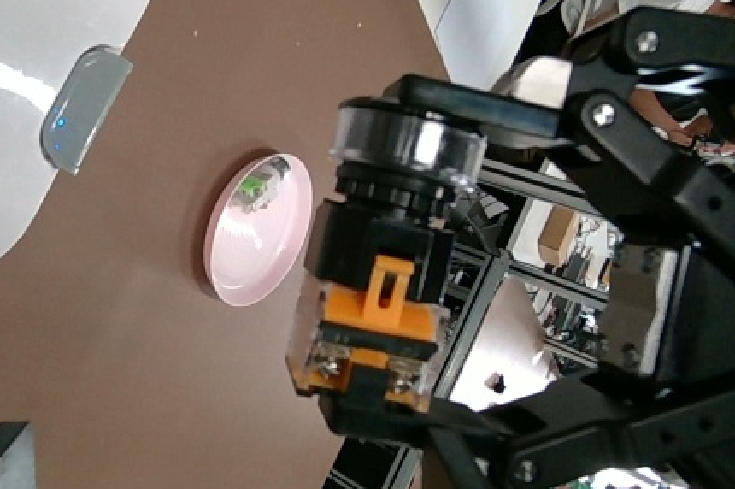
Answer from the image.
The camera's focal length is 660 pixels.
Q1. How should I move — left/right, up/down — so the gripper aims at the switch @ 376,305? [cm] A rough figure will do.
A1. 4 cm right, 4 cm up

